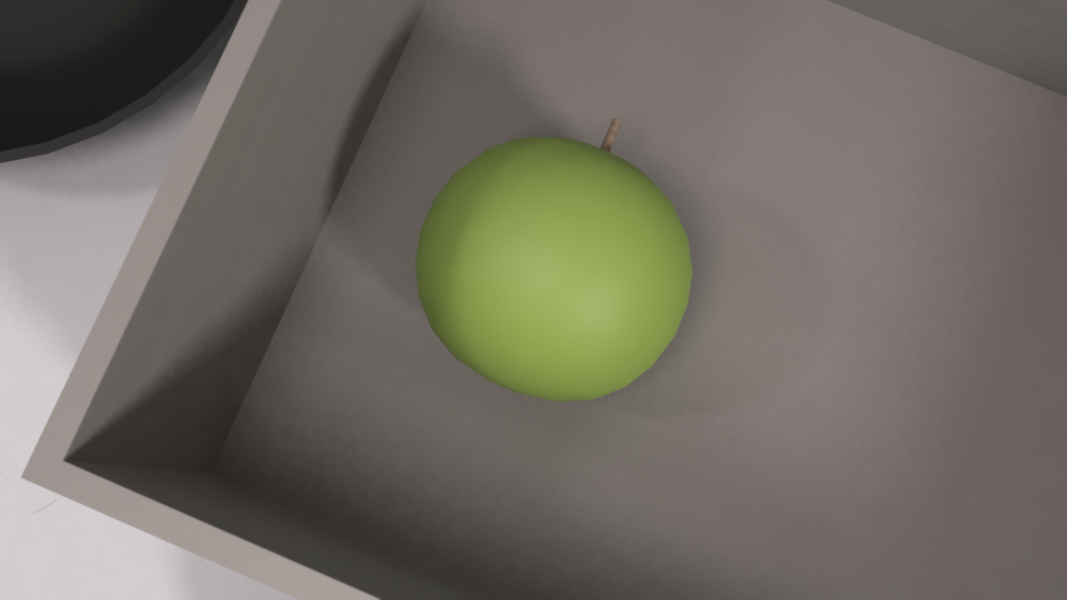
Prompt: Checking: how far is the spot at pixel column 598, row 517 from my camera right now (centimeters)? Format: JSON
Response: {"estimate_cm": 36.3}

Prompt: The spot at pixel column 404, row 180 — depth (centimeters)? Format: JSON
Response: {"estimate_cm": 37.6}

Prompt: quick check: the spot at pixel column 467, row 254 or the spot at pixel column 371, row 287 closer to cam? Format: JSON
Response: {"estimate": "spot at pixel column 467, row 254"}

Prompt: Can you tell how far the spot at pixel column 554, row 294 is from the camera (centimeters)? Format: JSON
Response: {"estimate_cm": 30.5}

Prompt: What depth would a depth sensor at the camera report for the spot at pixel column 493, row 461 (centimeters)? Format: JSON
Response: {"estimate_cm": 36.5}

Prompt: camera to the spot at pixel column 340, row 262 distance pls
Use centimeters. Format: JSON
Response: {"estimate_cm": 37.3}

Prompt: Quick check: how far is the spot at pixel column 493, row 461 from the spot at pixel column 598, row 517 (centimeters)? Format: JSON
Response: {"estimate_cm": 3.2}

